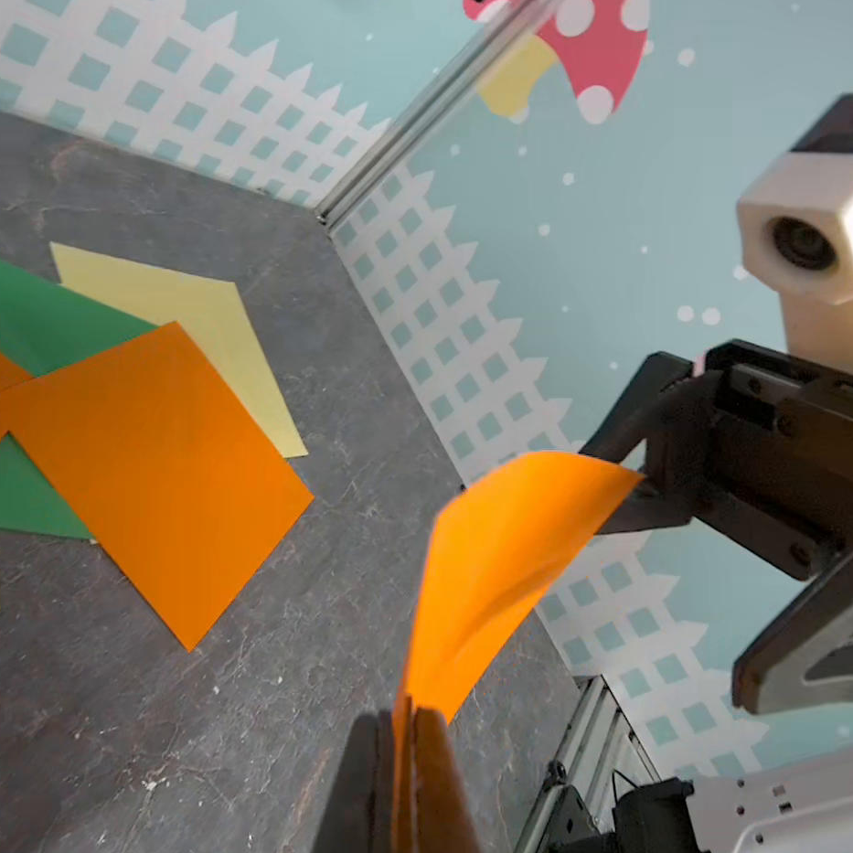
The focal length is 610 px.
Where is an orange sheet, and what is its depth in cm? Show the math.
Position in the image: (134, 428)
Opposite edges: (81, 361), (253, 574)
Size in the image = sqrt((253 - 81)^2 + (574 - 361)^2) = 274 px
Actual size: about 19.0 cm
Distance = focal length * actual size / size in the image = 610 * 19.0 / 274 = 42.3 cm
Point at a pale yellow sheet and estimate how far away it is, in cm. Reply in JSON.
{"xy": [195, 302], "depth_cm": 57.1}
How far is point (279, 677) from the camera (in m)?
0.426
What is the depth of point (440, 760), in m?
0.080
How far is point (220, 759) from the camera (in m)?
0.366
